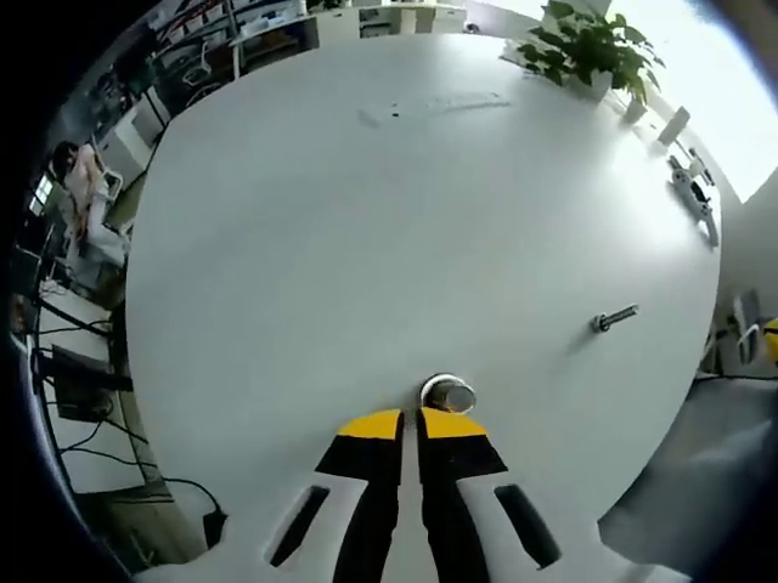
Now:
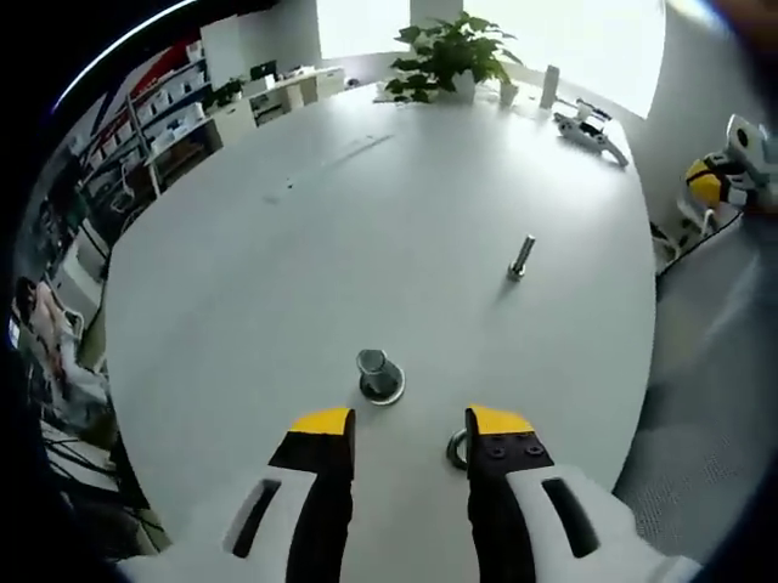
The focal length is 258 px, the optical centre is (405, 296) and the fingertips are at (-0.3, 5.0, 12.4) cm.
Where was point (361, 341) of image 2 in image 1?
[419, 334]
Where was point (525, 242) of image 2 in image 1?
[626, 309]
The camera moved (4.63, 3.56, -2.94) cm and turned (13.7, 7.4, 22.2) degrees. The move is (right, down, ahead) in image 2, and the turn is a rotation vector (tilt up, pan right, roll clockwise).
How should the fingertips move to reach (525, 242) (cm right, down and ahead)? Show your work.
Same point in image 1: (626, 309)
Lens distortion: too large to triangulate
Depth ~ 22.0 cm
Right of the camera ~ 11.3 cm
Down from the camera ~ -5.1 cm
From the fingertips = (right, down, depth) - fingertips = (11.3, -5.1, 22.0) - (-0.3, 5.0, 12.4) = (11.6, -10.1, 9.6) cm
Between the fingers? no
